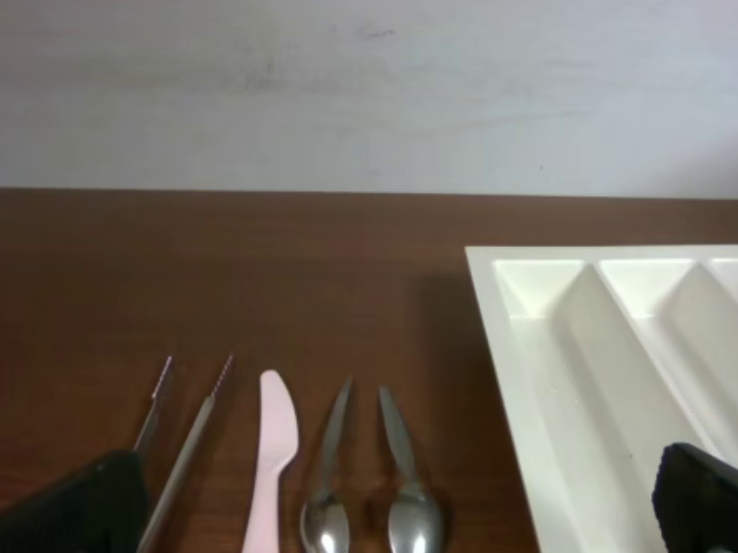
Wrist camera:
What's the depth to the container at x=570, y=367? (Unit: centimetres) Digits only.
=> 36.3
How far from point x=650, y=29 is the container at x=570, y=367? (Unit: centimetres) Digits only.
=> 37.0
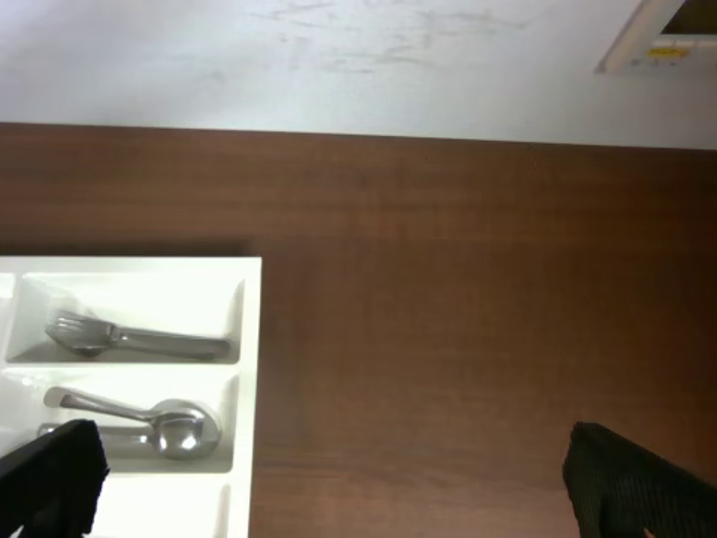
What's the depth to the container at x=247, y=372? (Unit: centimetres) Digits only.
=> 47.5
How far from the container at x=247, y=372 is point x=674, y=320? (Unit: centimetres) Digits only.
=> 49.2
